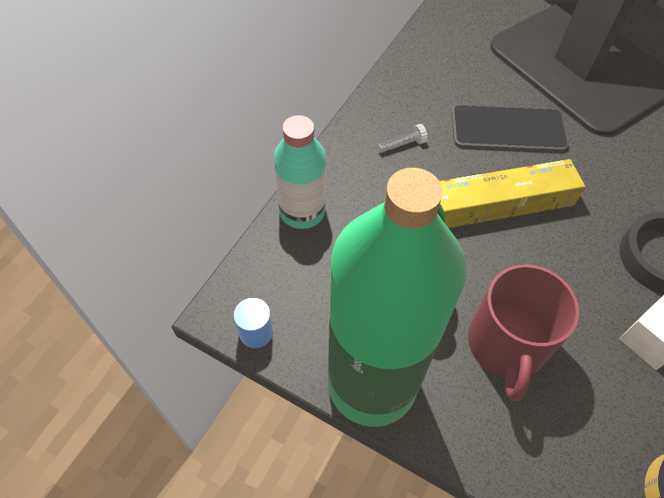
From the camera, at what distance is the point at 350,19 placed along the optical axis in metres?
1.098

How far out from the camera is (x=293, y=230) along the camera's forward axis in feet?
2.223

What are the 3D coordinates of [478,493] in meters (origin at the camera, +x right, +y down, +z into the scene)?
(0.131, 0.219, 0.534)

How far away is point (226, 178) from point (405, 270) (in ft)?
2.090

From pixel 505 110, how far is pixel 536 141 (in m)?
0.060

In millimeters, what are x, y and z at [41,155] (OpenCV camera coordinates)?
(-279, -89, 572)

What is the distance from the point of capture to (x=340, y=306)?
1.283 feet

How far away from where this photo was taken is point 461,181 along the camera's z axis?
2.198 ft

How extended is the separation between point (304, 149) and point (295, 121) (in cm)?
2.8

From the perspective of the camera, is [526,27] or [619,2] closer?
[619,2]

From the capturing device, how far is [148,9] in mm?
614

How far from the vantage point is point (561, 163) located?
0.685 metres

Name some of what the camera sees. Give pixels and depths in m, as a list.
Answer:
- cylinder [253,322]: 0.569 m
- bottle [300,174]: 0.596 m
- box [510,192]: 0.663 m
- bolt [415,135]: 0.735 m

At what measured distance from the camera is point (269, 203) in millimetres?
696

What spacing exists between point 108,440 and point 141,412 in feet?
0.310

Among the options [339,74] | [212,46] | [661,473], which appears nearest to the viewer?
[661,473]

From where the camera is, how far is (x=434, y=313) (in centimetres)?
36.6

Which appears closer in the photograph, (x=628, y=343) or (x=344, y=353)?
(x=344, y=353)
